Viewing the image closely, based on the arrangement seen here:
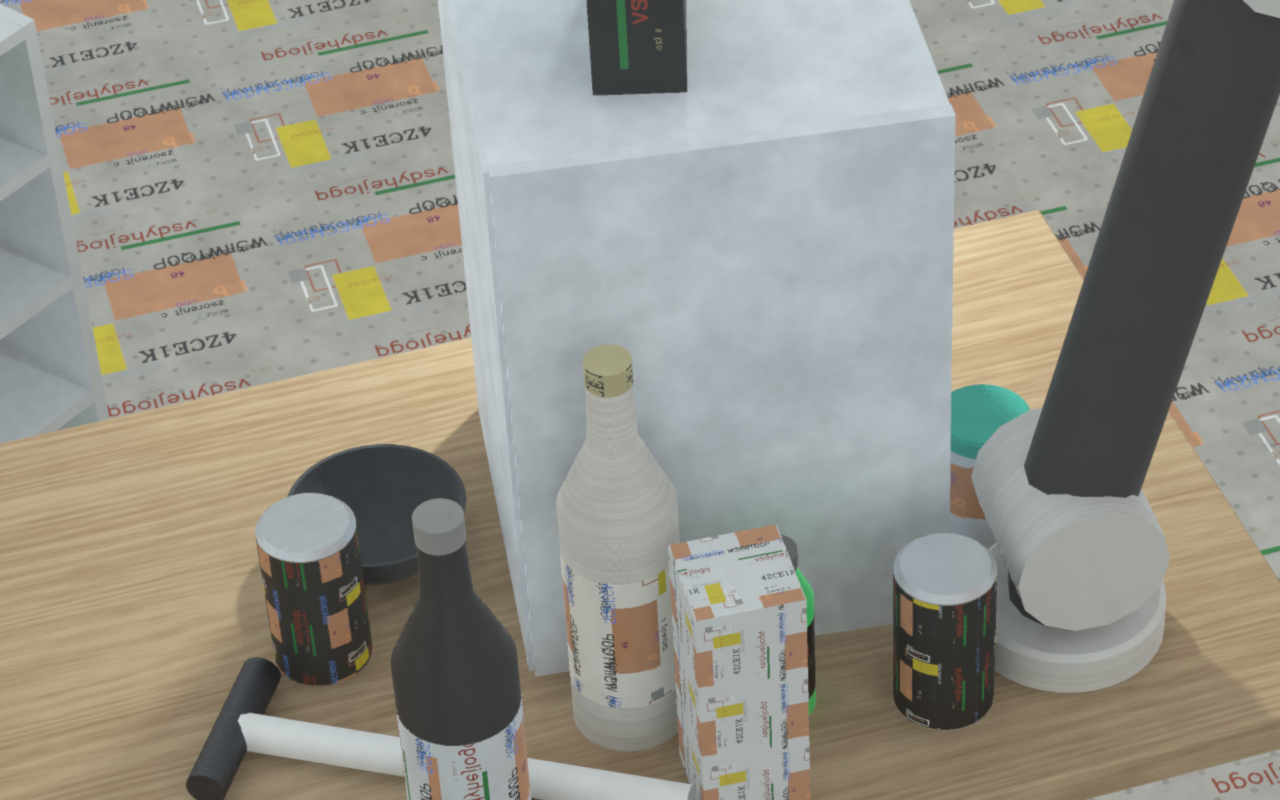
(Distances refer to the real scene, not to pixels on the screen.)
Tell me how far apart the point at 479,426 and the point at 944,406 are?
42.8 cm

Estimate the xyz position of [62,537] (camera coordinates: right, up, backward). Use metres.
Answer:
(-0.406, -0.097, -2.484)

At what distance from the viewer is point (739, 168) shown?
211.3cm

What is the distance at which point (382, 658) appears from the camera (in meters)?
2.377

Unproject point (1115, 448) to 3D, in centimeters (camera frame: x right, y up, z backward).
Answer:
(29.9, -3.1, -222.2)

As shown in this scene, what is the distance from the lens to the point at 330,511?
2309mm

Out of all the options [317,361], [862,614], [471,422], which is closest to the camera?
[862,614]

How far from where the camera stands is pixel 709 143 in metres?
2.103

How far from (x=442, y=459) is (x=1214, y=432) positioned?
4.755ft

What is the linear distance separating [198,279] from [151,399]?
209mm

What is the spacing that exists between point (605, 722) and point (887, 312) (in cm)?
32.9

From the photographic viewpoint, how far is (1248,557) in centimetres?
241.3

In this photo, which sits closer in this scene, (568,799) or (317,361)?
(568,799)

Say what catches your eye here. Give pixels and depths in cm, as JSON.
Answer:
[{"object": "hammer", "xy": [369, 750], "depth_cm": 228.0}]

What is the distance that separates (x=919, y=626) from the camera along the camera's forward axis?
224.2 centimetres

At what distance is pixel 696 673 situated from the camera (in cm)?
215.8

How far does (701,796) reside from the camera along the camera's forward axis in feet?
7.328

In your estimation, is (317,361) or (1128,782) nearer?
(1128,782)
